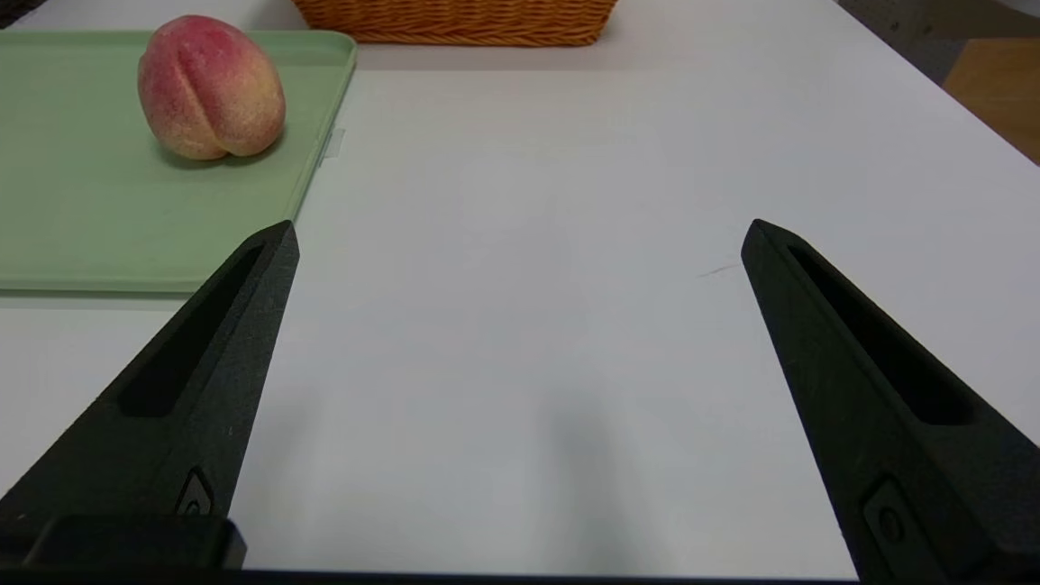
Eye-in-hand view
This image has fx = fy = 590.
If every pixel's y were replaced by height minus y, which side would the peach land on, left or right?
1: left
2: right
1: left
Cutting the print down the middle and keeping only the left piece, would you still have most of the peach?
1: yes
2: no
1: yes
